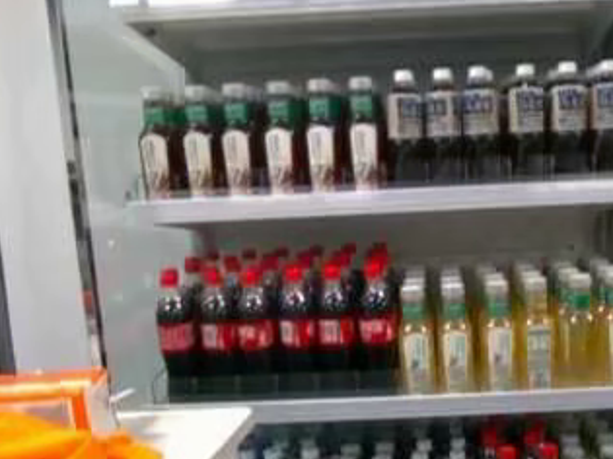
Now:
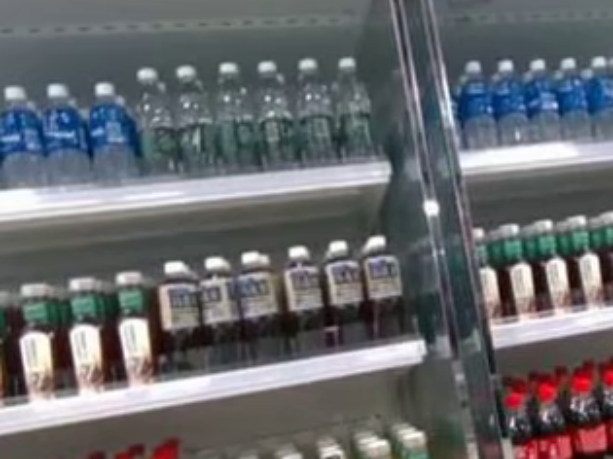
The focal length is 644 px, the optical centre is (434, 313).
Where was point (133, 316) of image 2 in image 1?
[362, 121]
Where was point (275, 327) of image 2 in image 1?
[494, 148]
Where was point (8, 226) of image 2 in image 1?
[254, 21]
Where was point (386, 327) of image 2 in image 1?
[608, 160]
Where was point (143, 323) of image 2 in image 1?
[371, 130]
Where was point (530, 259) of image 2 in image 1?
out of view
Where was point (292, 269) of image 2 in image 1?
[518, 88]
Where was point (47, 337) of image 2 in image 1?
[288, 135]
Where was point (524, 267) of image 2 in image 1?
out of view
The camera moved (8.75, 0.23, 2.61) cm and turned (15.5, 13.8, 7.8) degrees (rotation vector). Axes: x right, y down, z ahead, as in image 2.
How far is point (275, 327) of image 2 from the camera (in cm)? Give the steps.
In image 1: (494, 148)
Lens distortion: small
Corrected for the turn = (494, 148) rotated by (-15.5, -13.8, -7.8) degrees = (327, 329)
Shift in x = 327 - 275 = 52 px
Pixels from centre = 327 - 434 = -107 px
Depth = (focal length * move right - pixels from centre * move ahead) / shift = (644 * 8.75 - (-107) * 2.61) / 52 = (5635 - (-279.27)) / 52 = 5914.27 / 52 = 113.7 cm
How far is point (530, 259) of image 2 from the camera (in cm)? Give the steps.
In image 1: out of view, so can't triangulate
Depth ~ 125.6 cm
